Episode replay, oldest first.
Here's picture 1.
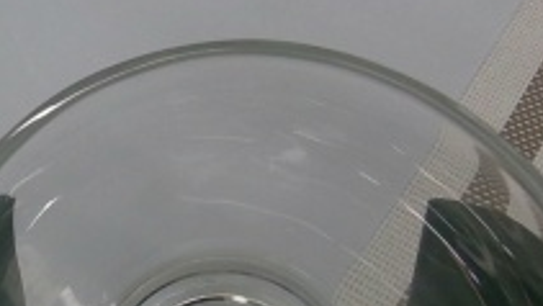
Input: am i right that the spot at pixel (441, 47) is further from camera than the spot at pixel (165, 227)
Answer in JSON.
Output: {"result": true}
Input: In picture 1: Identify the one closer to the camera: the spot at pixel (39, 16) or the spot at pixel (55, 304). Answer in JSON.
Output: {"result": "spot at pixel (55, 304)"}
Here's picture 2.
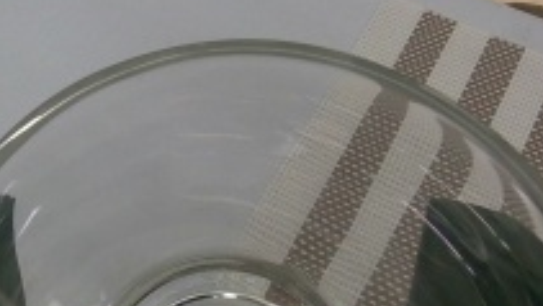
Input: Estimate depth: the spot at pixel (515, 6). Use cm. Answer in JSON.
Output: {"result_cm": 24.2}
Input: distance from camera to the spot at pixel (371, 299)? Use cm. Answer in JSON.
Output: {"result_cm": 14.1}
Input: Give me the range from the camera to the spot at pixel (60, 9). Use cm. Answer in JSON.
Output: {"result_cm": 19.5}
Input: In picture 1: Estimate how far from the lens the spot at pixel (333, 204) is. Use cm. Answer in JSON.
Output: {"result_cm": 15.3}
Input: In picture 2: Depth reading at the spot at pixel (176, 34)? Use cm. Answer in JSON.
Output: {"result_cm": 19.3}
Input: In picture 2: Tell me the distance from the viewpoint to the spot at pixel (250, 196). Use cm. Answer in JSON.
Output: {"result_cm": 15.9}
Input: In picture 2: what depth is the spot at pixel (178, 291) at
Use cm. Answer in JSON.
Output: {"result_cm": 14.0}
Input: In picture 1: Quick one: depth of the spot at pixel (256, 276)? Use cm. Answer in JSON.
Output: {"result_cm": 14.2}
